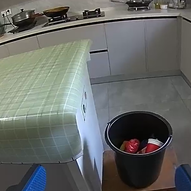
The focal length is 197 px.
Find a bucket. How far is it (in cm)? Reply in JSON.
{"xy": [137, 165], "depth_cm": 66.7}
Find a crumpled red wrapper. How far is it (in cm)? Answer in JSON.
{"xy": [131, 144], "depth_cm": 76.1}
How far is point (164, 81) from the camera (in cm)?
225.9
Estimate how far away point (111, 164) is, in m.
0.891
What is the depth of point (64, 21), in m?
2.011
